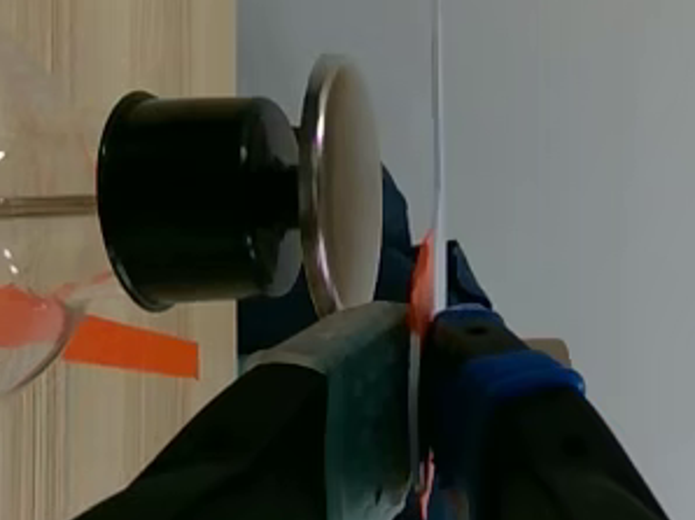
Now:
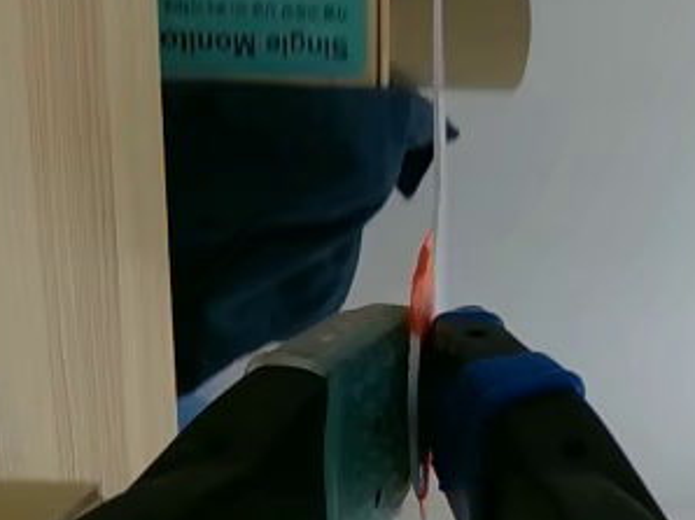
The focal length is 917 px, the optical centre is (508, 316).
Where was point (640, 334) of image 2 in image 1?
out of view
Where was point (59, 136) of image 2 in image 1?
out of view
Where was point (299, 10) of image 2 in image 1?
hidden
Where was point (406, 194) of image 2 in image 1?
out of view
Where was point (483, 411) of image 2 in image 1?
on the gripper
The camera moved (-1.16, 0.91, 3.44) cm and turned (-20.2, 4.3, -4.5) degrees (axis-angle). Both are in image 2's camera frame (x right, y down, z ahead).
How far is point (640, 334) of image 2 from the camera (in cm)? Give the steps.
In image 1: out of view, so can't triangulate
Depth: about 175.2 cm
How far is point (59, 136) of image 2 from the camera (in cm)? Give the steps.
In image 1: out of view, so can't triangulate
Depth: about 37.1 cm
